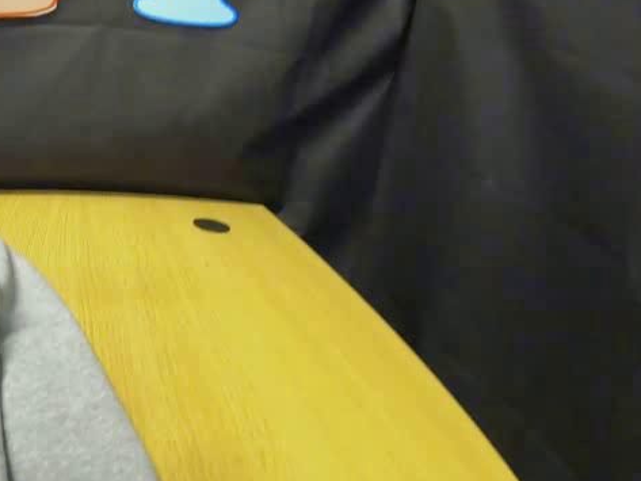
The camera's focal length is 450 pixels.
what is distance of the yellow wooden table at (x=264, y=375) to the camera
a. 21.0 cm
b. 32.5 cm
b
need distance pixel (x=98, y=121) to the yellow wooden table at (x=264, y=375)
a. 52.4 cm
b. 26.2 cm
a
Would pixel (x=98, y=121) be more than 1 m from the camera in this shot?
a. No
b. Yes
a
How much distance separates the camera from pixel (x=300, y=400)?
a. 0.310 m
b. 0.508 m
a
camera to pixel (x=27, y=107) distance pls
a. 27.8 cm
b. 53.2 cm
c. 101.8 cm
b
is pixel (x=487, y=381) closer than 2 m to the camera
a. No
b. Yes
b
